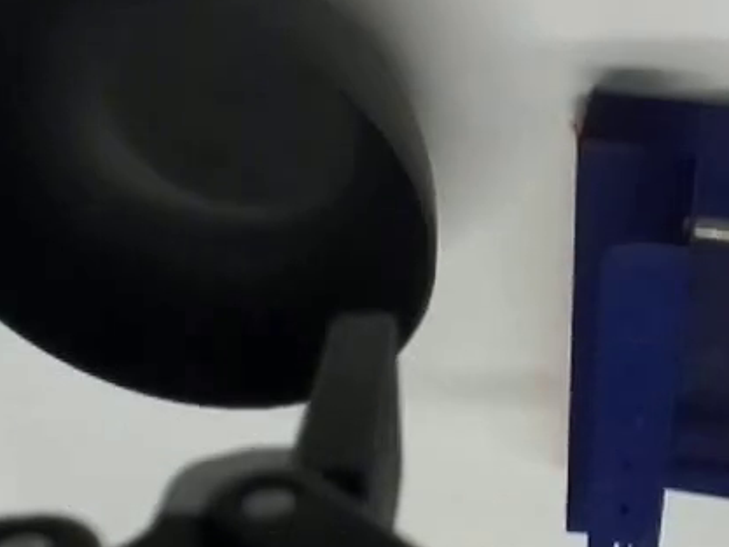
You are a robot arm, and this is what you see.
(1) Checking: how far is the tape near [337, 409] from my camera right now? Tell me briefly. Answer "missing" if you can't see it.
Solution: missing
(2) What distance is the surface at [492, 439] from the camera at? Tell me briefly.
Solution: The surface at [492, 439] sits about 51.6 cm away.
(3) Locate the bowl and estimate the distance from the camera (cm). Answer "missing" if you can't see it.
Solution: [200, 131], 46.4 cm
